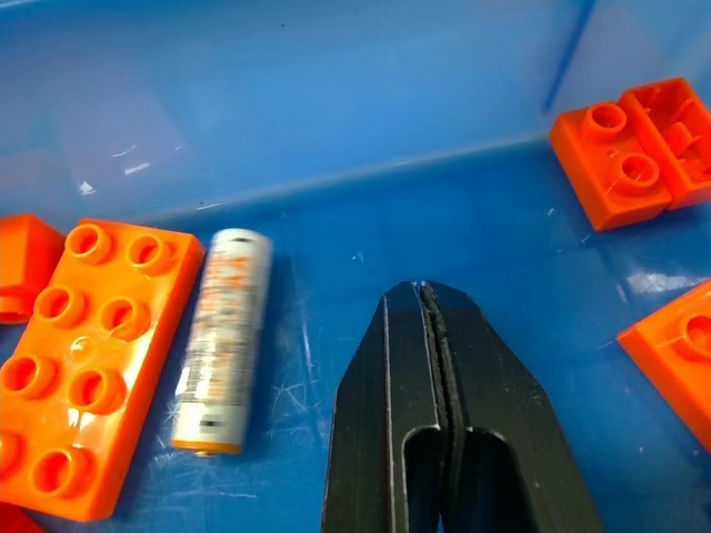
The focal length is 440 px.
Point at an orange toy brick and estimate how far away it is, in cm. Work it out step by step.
Location: (77, 361)
Opposite edges: (32, 509), (133, 225)
Apparent size = √((133 − 32)² + (509 − 225)²) = 301 px
True size ≈ 6.3 cm
Depth = focal length × true size / apparent size = 440 × 6.3 / 301 = 9.2 cm
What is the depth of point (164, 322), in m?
0.10
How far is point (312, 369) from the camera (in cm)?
10.4
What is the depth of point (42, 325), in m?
0.10
